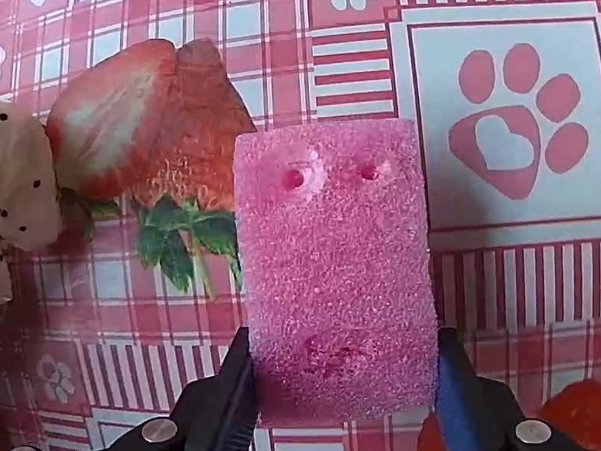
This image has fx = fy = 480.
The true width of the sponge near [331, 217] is 42 millimetres.
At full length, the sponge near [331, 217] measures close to 70 millimetres.
